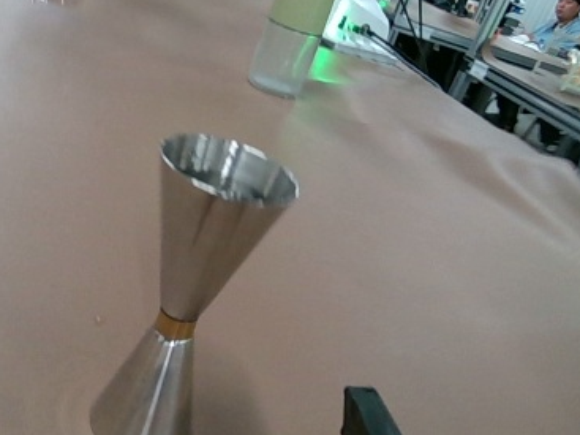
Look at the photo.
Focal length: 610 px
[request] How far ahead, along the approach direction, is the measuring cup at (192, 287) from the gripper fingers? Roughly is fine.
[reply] 6 centimeters
